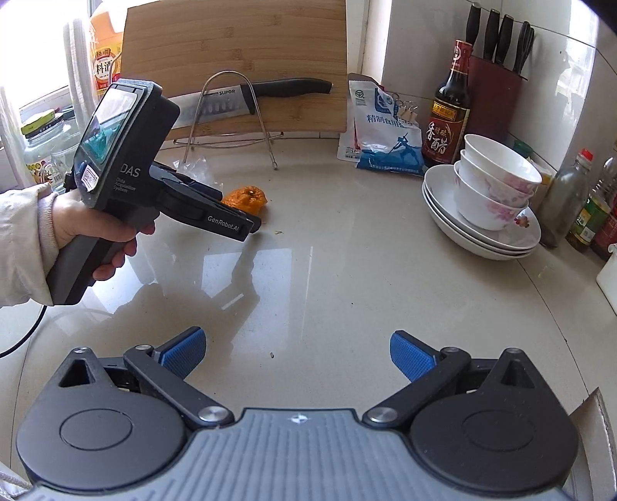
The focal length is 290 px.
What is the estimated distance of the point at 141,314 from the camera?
23.3 centimetres

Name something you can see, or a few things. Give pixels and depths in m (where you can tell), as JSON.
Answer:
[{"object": "wrapper", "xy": [198, 165]}, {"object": "peel", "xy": [246, 200], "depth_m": 0.308}]

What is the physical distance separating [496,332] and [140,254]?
15.21 inches

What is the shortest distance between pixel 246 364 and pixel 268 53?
1.336ft

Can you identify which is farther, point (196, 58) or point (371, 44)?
point (371, 44)

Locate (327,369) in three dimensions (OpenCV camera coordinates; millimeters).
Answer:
(22, 81, 211)

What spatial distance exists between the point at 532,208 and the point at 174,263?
0.52 m

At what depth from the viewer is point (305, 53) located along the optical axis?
344 millimetres

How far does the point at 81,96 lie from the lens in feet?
0.98

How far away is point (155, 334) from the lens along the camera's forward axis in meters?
0.22

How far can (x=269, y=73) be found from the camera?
1.151ft

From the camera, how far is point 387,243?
314 millimetres

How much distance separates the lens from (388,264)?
11.48 inches

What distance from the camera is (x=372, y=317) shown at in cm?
24.6

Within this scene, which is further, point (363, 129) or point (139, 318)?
point (363, 129)

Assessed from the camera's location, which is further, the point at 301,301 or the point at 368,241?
the point at 368,241

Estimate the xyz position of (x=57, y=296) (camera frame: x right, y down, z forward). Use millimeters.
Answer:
(-203, 26, 176)

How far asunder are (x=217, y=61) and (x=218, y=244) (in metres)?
0.28
